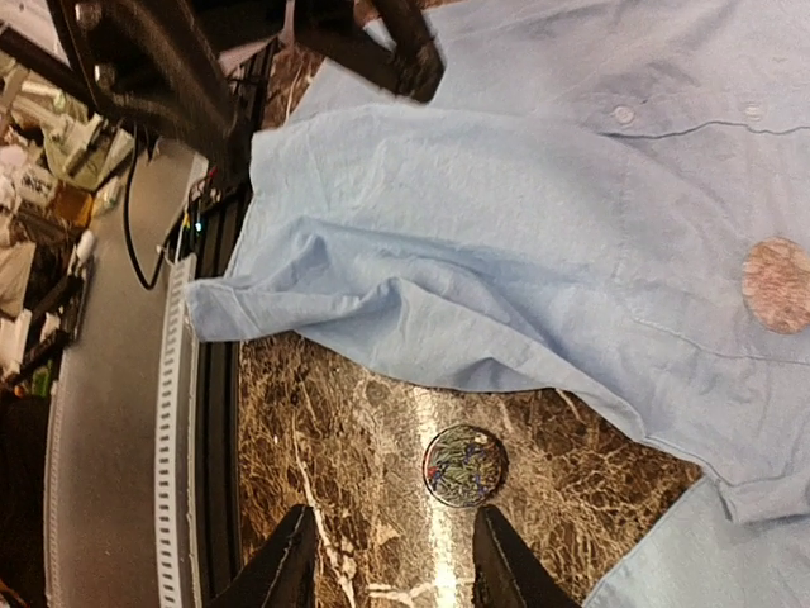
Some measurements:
Would you be wrong to say the button near column 623, row 114 is in neither the centre nor the right of the picture? yes
If someone accidentally deleted half the image and the button near column 623, row 114 vanished, which half went, right or left? right
